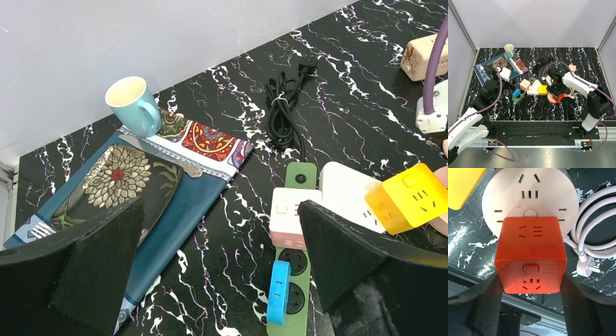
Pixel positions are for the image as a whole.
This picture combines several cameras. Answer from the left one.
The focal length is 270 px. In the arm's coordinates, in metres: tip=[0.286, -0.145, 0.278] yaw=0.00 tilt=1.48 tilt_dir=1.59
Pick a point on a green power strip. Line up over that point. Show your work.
Green power strip: at (299, 176)
Going straight down, the gripper lands at: (266, 296)
Error right in the image: about 0.068 m
Error up in the image: about 0.161 m
Image right, in the arm's axes = (cos(yaw), sin(yaw)) = (cos(0.00), sin(0.00)) = (1.000, 0.000)
Image up, in the arm's axes = (-sin(yaw), cos(yaw)) = (0.000, 1.000)
Move = error right * image right + error up * image up = 0.068 * (1.000, 0.000) + 0.161 * (0.000, 1.000) = (0.068, 0.161) m
New position = tip + move = (0.286, -0.145) + (0.068, 0.161) = (0.354, 0.016) m
Distance to move = sqrt(0.068^2 + 0.161^2) = 0.175 m
Lined up before moving (within 0.02 m)? 0.175 >= 0.02, so no
